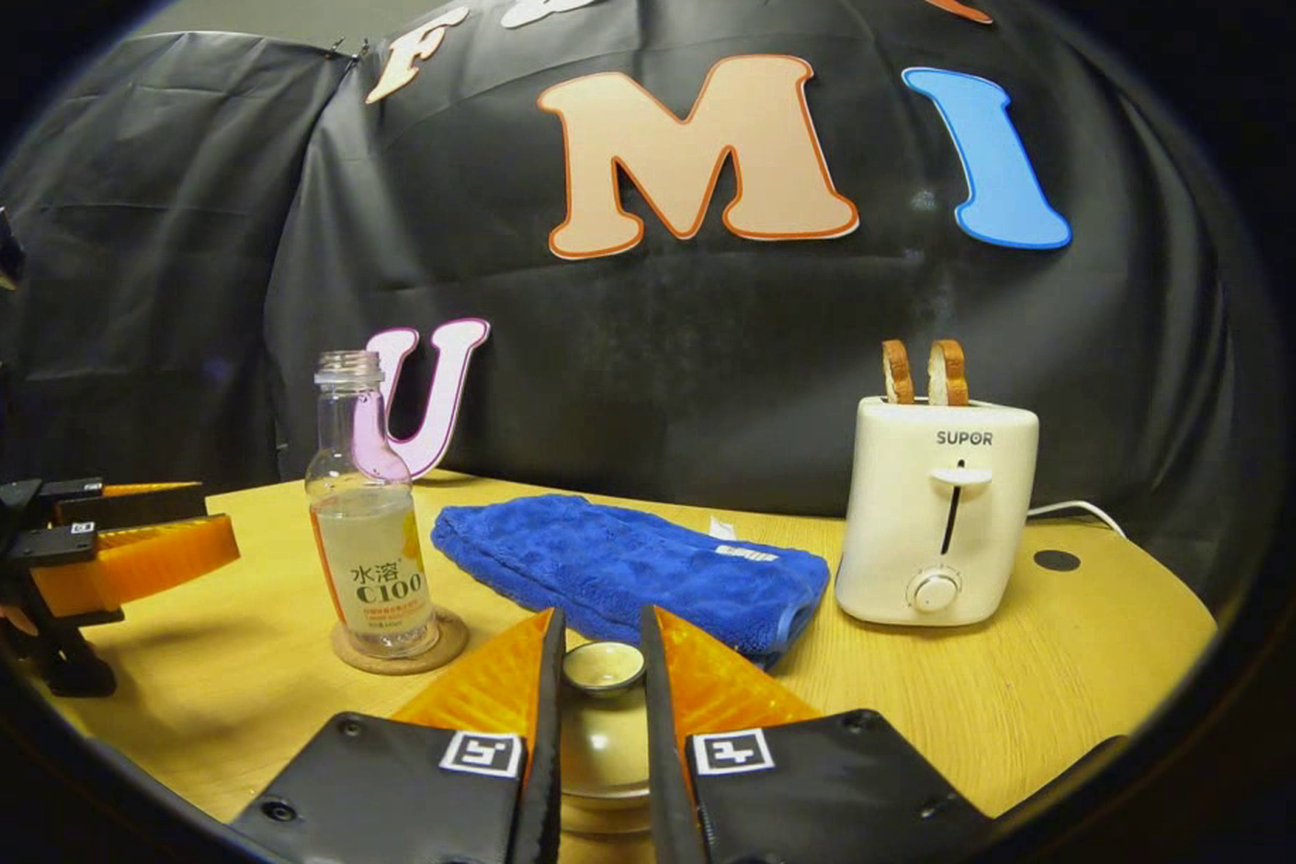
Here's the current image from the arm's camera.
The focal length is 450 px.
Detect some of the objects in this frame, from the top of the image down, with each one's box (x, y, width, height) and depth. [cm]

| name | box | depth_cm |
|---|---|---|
| colorful letter cutout | [538, 55, 321, 204] | 43.7 |
| colorful letter cutout | [366, 318, 125, 160] | 70.1 |
| bread slice | [928, 339, 41, 67] | 29.1 |
| bread slice | [883, 339, 31, 65] | 31.1 |
| clear plastic bottle | [306, 351, 133, 307] | 21.5 |
| white toaster | [835, 396, 203, 230] | 22.2 |
| blue towel | [432, 495, 397, 174] | 34.0 |
| round wooden coaster | [331, 607, 137, 68] | 26.5 |
| small metal bowl | [562, 642, 83, 55] | 11.2 |

